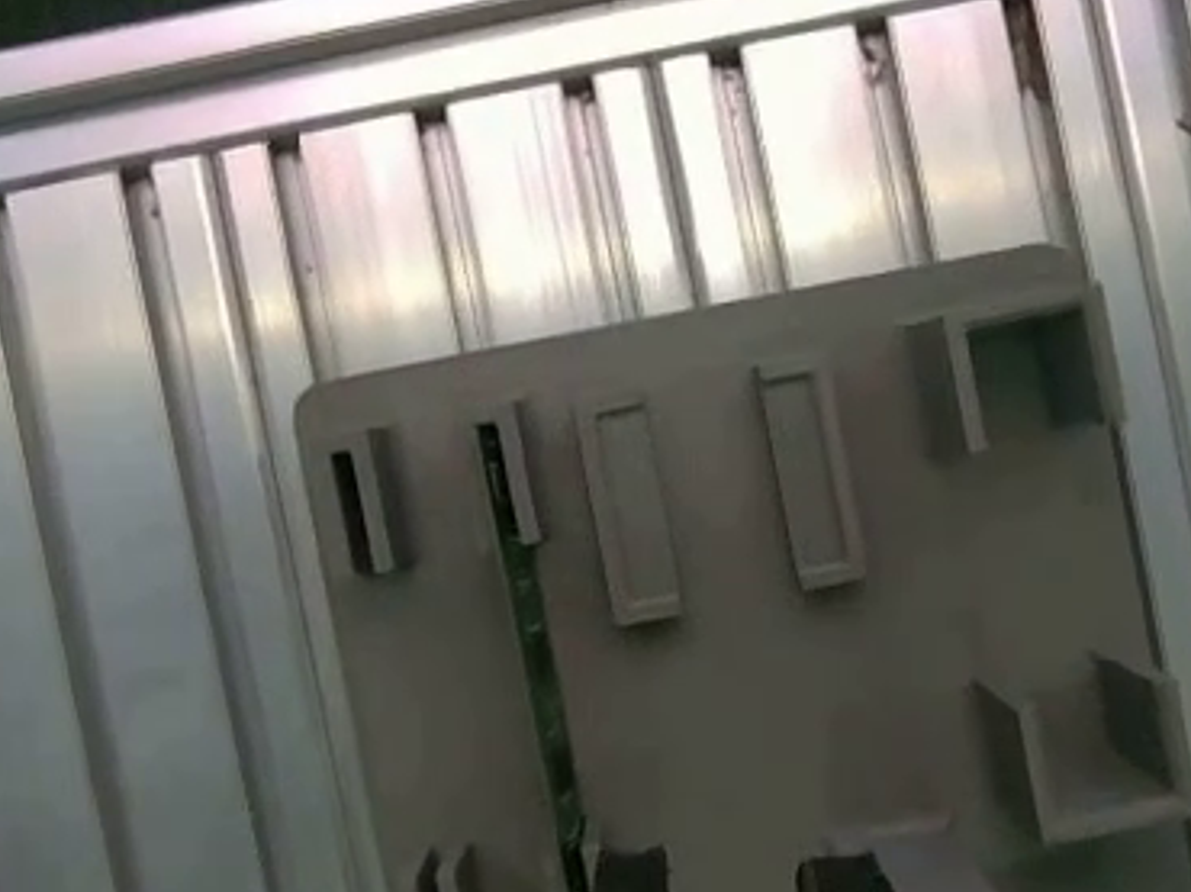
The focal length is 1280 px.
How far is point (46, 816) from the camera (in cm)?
33.8
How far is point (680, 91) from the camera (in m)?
0.338
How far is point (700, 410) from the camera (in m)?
0.330
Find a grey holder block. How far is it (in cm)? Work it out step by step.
Position in the image: (1086, 755)
Edges: (997, 768), (1179, 727)
Span in the image = sqrt((1179 - 997)^2 + (768 - 727)^2) = 187 px
Real span: about 4.4 cm
Distance from the camera = focal length * real span / span in the image = 1280 * 4.4 / 187 = 30.1 cm
